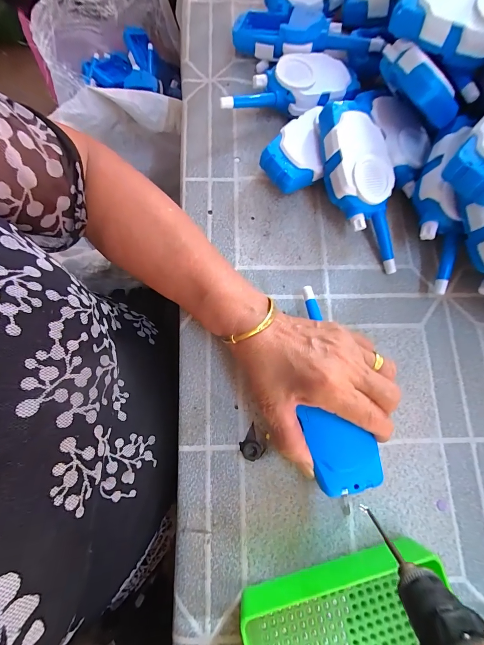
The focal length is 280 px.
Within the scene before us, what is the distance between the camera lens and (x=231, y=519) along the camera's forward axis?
233mm

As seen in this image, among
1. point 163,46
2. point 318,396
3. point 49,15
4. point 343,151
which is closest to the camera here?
point 318,396

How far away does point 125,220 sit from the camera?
23.4 cm

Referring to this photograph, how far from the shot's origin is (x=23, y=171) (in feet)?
0.615

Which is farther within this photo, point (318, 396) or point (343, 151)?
point (343, 151)

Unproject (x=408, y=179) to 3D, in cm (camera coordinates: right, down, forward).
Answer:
(16.3, -14.0, 27.6)

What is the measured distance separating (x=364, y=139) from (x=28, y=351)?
303mm

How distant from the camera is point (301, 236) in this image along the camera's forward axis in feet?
0.955

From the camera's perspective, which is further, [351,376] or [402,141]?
[402,141]

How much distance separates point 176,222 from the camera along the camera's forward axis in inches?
9.49

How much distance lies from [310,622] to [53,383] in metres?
0.251

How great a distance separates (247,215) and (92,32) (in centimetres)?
49.3

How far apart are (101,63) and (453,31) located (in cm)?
62.0

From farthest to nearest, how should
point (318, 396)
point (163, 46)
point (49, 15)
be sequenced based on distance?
point (163, 46) > point (49, 15) > point (318, 396)

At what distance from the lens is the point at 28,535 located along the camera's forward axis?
0.459 ft

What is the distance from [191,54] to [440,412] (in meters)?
0.469

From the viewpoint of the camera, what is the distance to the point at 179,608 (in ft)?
0.721

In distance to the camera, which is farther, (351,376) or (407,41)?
(407,41)

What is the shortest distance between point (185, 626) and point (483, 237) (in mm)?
385

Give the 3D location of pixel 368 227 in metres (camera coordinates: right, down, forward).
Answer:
(0.126, -0.094, 0.281)

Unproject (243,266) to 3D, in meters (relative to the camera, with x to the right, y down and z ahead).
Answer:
(0.001, -0.056, 0.283)

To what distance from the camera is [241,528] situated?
0.761 feet

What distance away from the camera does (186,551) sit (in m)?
0.227
